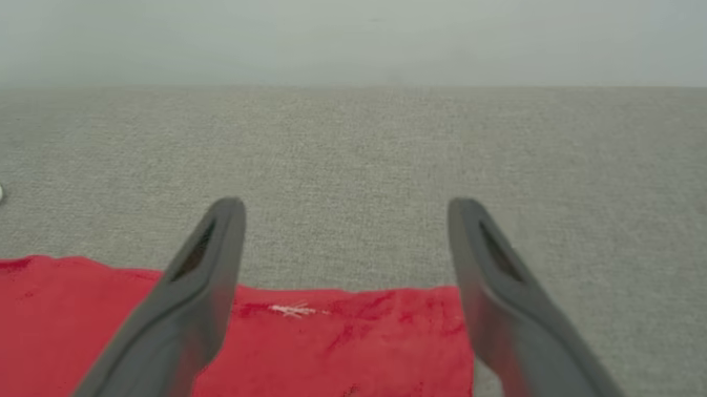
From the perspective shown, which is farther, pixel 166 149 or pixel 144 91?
pixel 144 91

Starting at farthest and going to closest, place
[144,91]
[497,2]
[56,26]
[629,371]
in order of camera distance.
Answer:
[56,26]
[497,2]
[144,91]
[629,371]

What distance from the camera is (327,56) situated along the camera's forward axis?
589 mm

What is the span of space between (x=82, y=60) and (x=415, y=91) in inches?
18.66

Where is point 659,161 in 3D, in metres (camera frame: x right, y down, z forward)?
(0.176, -0.022, 0.297)

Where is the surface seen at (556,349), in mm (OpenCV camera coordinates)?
(29, 22, 75)

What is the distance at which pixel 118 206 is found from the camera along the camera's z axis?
294 mm

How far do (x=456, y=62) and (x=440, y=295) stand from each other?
41.4 centimetres

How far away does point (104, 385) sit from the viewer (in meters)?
0.066

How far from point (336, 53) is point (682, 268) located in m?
0.437

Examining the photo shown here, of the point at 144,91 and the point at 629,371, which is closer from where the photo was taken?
the point at 629,371

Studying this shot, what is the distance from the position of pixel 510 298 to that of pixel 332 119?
0.951 ft

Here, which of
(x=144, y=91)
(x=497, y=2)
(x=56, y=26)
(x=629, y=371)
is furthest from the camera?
(x=56, y=26)

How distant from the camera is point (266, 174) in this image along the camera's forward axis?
1.004 ft

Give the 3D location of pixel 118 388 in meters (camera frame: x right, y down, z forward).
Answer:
(-0.031, 0.025, 0.066)

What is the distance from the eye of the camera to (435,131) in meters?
0.335

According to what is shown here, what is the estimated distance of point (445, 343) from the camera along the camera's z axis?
0.201 metres

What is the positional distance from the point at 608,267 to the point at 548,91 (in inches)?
7.18

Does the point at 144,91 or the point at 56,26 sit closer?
the point at 144,91

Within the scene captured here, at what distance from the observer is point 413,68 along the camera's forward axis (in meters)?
0.586

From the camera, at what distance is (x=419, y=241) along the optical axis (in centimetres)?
25.6

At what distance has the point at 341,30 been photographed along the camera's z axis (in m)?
0.568

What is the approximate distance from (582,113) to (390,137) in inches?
5.14
